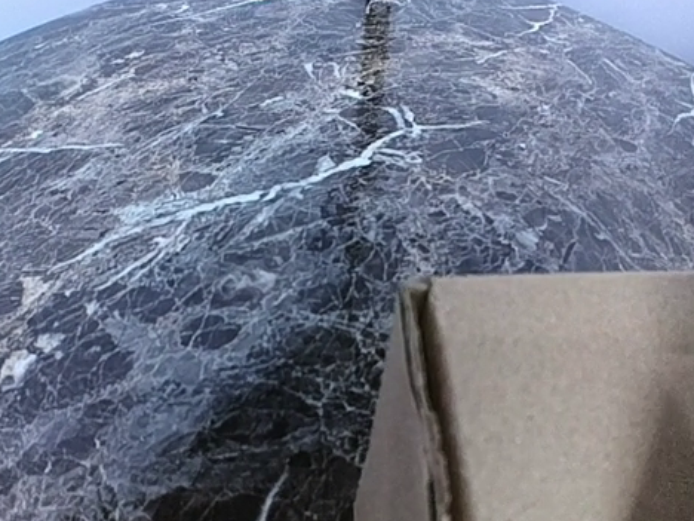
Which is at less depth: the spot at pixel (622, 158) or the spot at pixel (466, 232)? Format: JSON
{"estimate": "spot at pixel (466, 232)"}

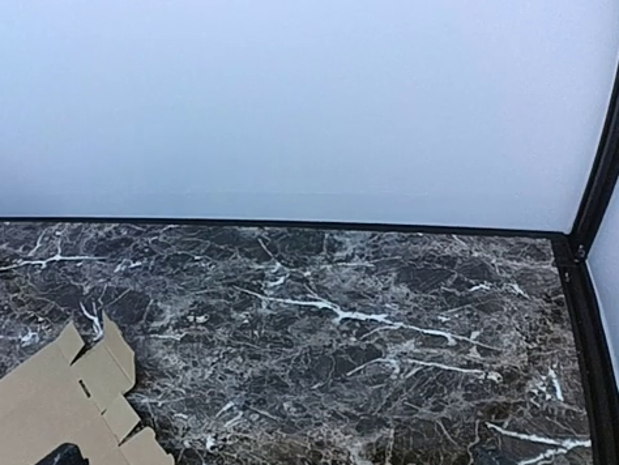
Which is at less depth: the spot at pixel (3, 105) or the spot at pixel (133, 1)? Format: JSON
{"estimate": "spot at pixel (133, 1)"}

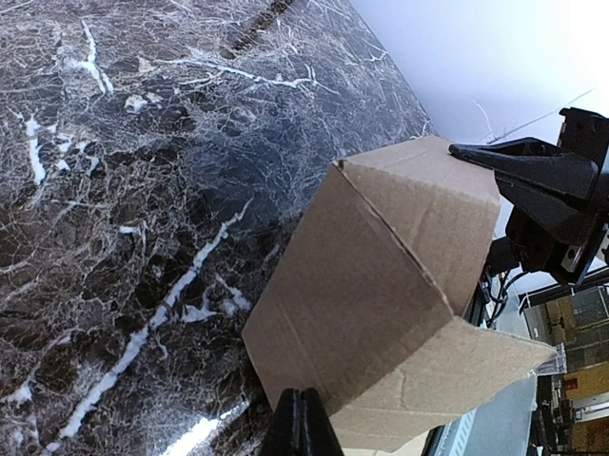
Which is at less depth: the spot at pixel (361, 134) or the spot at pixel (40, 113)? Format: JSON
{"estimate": "spot at pixel (40, 113)"}

